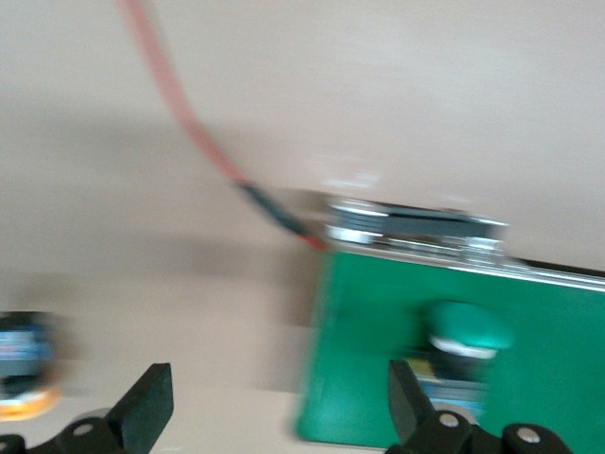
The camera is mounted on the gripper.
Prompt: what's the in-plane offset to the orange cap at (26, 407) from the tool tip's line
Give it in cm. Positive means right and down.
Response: [-21.4, +9.0]

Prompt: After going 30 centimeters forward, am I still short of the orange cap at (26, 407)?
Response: No

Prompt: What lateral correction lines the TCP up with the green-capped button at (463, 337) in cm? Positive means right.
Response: +11.0

